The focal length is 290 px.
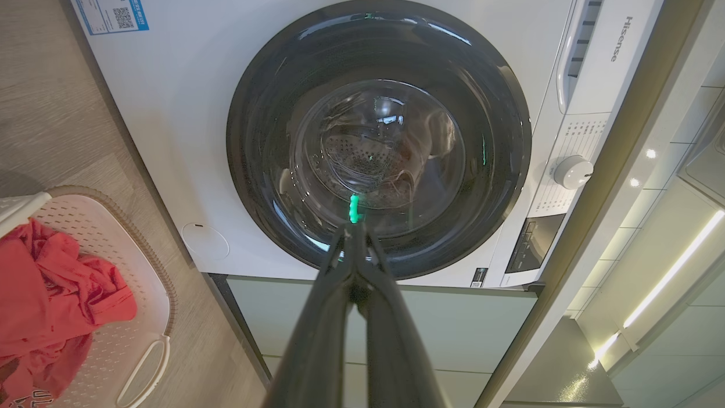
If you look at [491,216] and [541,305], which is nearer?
[491,216]

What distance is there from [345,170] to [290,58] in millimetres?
206

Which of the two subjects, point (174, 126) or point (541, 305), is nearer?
point (174, 126)

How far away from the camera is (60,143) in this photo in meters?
0.411

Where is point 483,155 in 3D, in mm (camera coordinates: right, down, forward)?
(181, -73, 426)

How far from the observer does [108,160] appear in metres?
0.491

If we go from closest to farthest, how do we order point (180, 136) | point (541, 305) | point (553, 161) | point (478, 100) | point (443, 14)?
point (443, 14) < point (478, 100) < point (553, 161) < point (180, 136) < point (541, 305)

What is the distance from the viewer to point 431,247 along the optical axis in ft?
1.757

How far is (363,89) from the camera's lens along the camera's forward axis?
0.425 meters

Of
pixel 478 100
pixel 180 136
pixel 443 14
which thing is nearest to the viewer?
pixel 443 14

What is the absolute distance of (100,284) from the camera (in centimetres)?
40.8

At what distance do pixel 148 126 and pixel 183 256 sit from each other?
34.6 centimetres

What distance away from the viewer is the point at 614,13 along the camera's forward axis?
318 millimetres

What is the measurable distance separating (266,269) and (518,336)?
0.680 meters

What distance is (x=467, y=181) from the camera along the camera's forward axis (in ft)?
1.517

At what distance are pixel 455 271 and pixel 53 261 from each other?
2.142ft

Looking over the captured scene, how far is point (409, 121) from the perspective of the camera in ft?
1.458

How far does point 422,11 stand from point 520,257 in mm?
483

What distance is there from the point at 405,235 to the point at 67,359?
1.825 ft

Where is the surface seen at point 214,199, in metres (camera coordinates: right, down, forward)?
(-0.294, -0.009, 0.561)

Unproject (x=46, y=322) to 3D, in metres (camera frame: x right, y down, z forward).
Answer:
(-0.410, 0.155, 0.348)

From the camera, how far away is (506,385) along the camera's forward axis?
2.823 feet

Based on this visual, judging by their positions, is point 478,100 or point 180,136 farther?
point 180,136
